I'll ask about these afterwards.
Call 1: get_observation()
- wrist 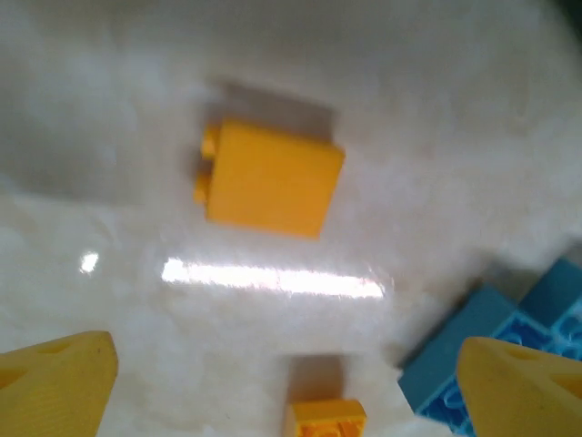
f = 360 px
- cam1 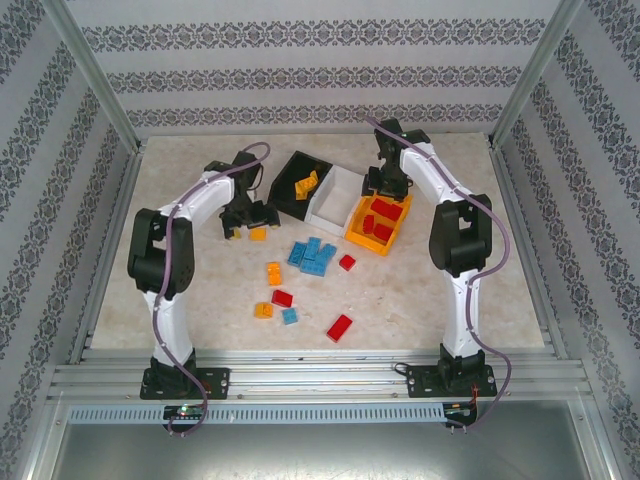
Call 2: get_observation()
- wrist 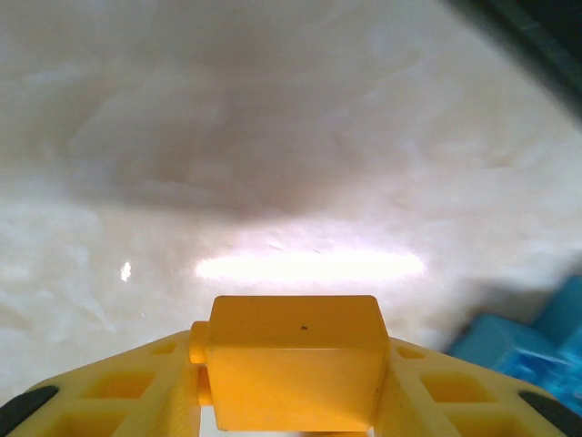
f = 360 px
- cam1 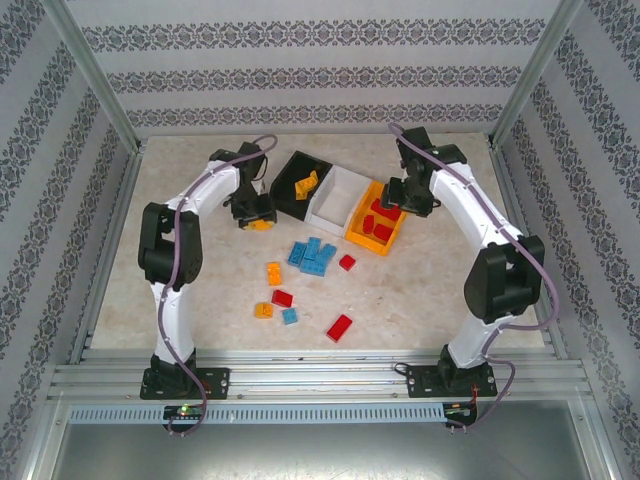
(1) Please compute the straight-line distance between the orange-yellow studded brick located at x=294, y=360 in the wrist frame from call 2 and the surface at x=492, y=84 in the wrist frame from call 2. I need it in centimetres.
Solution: 10.1
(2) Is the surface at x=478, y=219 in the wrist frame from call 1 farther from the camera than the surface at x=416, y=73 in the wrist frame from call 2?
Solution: Yes
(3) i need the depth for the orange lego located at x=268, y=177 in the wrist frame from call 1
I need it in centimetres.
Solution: 10.9
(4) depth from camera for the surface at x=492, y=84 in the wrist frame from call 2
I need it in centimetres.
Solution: 10.9
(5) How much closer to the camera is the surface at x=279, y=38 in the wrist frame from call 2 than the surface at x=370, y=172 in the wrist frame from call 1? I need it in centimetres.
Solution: 3.5
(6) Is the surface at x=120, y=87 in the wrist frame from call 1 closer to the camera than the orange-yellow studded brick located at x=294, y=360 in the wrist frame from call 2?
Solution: No
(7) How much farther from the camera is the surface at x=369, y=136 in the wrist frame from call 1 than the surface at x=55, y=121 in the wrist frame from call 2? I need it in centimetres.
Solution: 2.7
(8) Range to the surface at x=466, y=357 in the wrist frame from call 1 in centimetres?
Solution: 9.1
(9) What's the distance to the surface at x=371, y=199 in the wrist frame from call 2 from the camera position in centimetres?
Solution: 12.3
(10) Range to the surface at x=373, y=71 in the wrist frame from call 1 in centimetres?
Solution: 11.5
